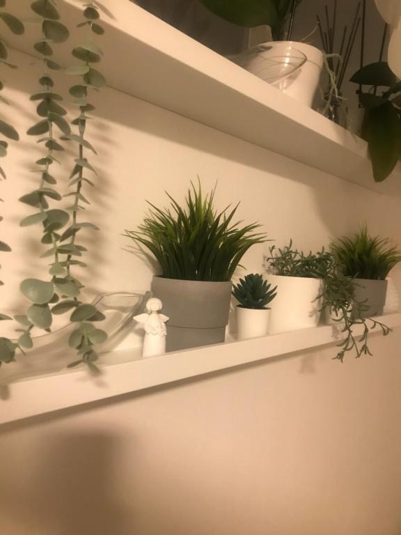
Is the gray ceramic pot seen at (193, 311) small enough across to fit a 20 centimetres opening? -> Yes
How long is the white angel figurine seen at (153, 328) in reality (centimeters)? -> I'd guess 7.3 centimetres.
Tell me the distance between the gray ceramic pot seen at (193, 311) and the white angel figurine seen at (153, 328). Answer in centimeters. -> ~5.8 centimetres
